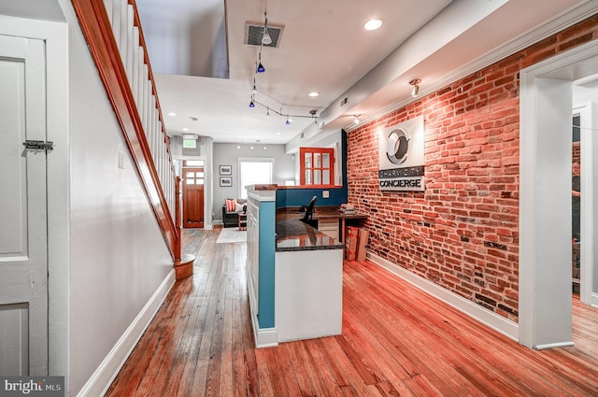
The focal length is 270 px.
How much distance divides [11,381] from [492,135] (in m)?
3.44

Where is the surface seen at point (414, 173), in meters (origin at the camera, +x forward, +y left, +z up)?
(3.28, -1.41, 0.31)

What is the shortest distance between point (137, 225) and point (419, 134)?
10.2 ft

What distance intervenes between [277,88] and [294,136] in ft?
13.0

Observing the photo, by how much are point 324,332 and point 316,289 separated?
14.2 inches

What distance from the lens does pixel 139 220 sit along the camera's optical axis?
229cm

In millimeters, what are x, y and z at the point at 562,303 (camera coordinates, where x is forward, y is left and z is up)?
(2045, -2011, -797)

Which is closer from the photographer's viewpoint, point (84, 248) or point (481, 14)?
point (84, 248)

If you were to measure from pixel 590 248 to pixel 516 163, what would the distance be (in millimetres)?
1588

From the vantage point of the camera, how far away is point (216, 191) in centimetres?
854

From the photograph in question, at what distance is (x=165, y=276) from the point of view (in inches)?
122

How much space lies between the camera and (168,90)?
155 inches

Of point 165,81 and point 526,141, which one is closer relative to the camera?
point 526,141

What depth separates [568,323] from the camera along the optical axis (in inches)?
80.7

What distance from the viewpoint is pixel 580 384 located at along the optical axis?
1633 mm

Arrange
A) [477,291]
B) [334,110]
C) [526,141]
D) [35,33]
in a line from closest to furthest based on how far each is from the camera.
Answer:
[35,33], [526,141], [477,291], [334,110]

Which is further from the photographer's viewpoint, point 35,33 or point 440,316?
point 440,316

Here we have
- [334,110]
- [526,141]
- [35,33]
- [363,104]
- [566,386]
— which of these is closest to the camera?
[35,33]

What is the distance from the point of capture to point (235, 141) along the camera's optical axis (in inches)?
332

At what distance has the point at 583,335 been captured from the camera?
7.10 feet

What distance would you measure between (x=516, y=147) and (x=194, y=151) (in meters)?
7.42

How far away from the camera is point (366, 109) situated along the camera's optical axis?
3826 millimetres

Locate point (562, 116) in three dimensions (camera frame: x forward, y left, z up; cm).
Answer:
(201, -197, 62)
